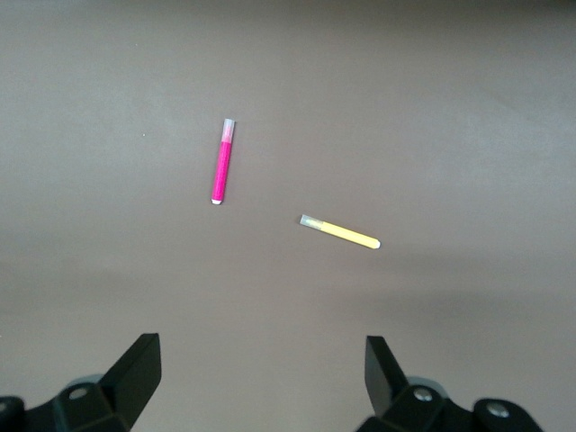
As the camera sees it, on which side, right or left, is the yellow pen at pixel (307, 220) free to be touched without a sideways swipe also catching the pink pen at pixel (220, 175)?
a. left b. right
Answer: b
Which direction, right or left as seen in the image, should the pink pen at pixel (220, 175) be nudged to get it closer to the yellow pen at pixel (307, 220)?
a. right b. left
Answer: a
